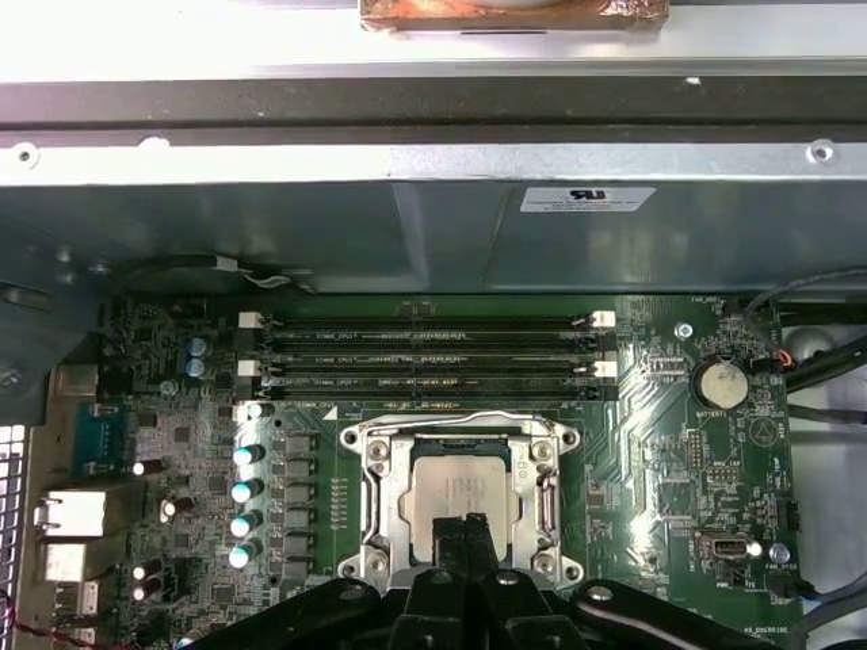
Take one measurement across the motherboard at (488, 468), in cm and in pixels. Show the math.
Actual size ~ 30.3 cm
Edges: (77, 475), (790, 463)
Size in pixels = sqrt((790 - 77)**2 + (475 - 463)**2) = 713 px
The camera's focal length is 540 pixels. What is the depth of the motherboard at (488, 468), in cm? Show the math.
Depth = focal length * actual size / size in pixels = 540 * 30.3 / 713 = 22.9 cm
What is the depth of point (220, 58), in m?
0.28
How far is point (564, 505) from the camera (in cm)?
22.8
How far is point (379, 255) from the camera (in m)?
0.19
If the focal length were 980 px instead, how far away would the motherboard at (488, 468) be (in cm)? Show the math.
Depth = focal length * actual size / size in pixels = 980 * 30.3 / 713 = 41.6 cm
